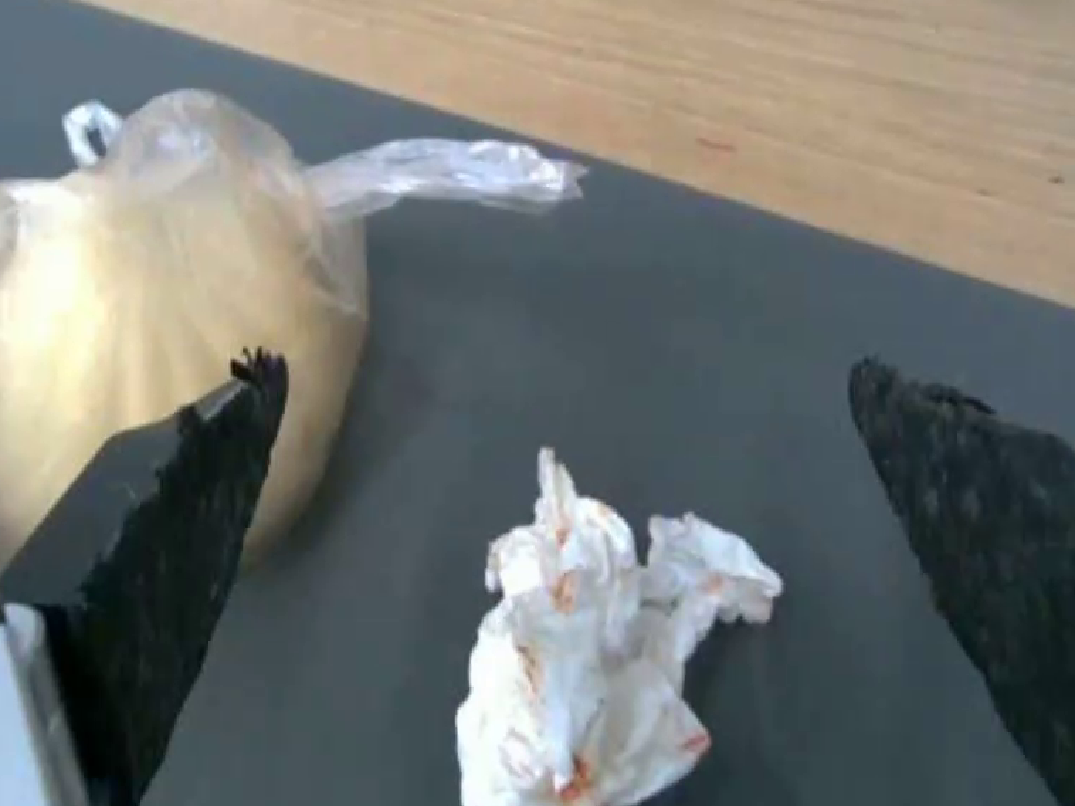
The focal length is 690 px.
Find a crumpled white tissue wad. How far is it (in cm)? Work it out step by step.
Location: (606, 666)
Opposite edges: (481, 620), (704, 725)
Size in the image = sqrt((704 - 481)**2 + (725 - 620)**2) = 246 px
True size ~ 4.1 cm
Depth = focal length * true size / size in the image = 690 * 4.1 / 246 = 11.5 cm
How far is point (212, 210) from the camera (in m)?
0.14
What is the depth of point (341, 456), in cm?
17.2
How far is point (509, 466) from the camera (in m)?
0.17
